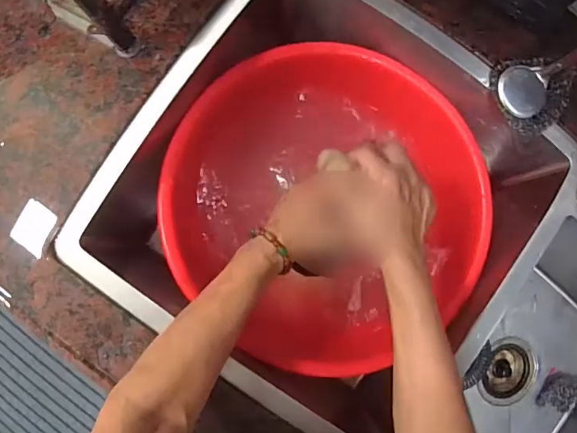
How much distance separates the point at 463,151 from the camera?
0.57m

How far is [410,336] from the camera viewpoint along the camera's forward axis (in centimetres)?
39.4

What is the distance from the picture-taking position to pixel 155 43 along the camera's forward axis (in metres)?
0.47

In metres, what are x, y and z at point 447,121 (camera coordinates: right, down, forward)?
(0.193, -0.118, 0.563)

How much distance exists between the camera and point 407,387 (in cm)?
38.9

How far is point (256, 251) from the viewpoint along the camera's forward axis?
18.10 inches

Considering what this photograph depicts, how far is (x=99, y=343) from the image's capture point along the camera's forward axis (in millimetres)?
445

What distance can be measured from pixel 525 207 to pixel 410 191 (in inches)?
10.69

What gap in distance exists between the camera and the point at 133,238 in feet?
2.02

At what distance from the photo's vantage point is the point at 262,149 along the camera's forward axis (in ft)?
2.05

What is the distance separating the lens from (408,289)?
40.4cm

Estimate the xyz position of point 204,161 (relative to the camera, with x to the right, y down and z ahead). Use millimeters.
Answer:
(-106, -70, 608)

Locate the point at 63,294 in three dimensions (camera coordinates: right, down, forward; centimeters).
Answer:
(-22.6, 7.6, 44.9)
